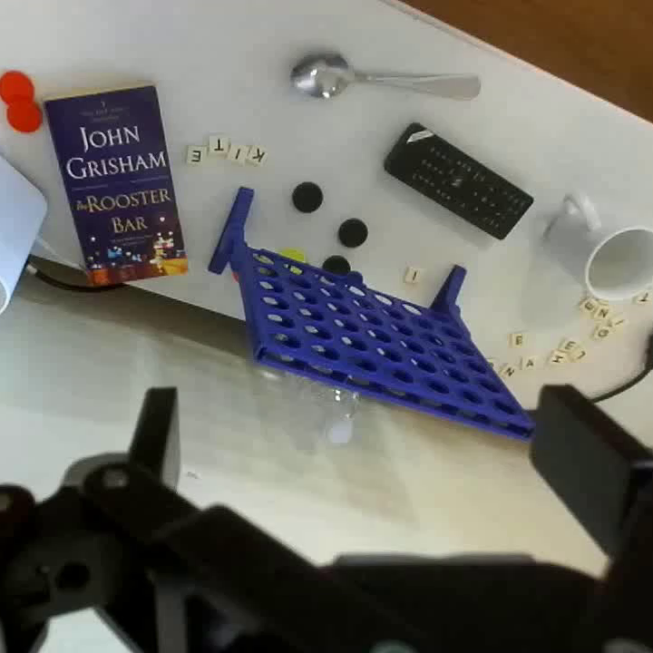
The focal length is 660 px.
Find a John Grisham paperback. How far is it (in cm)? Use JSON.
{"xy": [104, 123], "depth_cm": 62.2}
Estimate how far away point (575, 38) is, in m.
1.34
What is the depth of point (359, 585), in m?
0.09
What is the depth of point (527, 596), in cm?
9.0
